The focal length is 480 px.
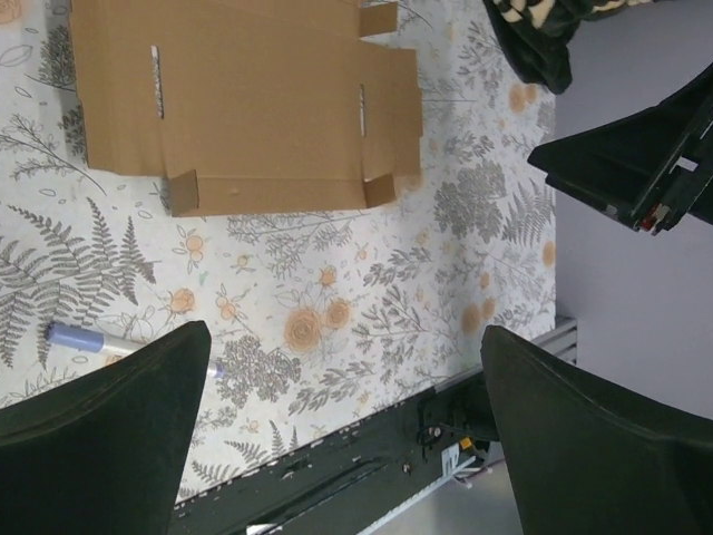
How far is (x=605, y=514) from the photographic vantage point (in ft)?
0.256

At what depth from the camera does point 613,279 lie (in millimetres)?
767

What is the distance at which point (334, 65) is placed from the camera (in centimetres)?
43.9

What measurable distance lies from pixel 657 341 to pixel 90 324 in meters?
0.775

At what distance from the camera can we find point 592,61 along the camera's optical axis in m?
0.724

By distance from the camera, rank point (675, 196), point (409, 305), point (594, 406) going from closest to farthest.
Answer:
1. point (594, 406)
2. point (675, 196)
3. point (409, 305)

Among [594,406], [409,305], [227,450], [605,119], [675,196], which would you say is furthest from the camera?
[605,119]

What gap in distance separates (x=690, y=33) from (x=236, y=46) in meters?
0.616

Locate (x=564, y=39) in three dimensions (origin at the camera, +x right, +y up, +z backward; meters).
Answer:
(0.289, 0.317, -0.666)

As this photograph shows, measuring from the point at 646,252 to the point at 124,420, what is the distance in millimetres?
799

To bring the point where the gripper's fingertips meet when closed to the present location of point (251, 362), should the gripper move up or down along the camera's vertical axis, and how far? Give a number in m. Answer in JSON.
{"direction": "down", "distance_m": 0.059}

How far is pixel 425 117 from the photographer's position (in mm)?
528

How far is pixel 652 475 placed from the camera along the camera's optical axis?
0.066 meters

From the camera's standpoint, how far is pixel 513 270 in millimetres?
673

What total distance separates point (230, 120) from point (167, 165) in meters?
0.063

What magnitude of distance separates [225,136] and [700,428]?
1.180ft

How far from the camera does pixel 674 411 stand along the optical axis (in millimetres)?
83

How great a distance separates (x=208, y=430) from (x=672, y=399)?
0.712 m

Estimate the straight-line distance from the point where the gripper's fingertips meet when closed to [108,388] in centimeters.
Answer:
7.3

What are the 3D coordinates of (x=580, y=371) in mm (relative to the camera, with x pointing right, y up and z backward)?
(49, -23, -104)

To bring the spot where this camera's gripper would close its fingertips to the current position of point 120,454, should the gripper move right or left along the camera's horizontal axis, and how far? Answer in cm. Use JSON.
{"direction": "left", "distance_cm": 4.3}

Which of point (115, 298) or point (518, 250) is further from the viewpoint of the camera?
point (518, 250)

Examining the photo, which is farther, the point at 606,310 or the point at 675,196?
the point at 606,310

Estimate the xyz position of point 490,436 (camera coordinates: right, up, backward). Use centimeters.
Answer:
(16.1, -20.3, -57.3)

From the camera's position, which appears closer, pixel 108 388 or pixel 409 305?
pixel 108 388

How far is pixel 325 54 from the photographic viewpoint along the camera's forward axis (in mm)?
431

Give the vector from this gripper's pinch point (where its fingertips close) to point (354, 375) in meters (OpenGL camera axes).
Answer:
(0.001, -0.088, -0.333)
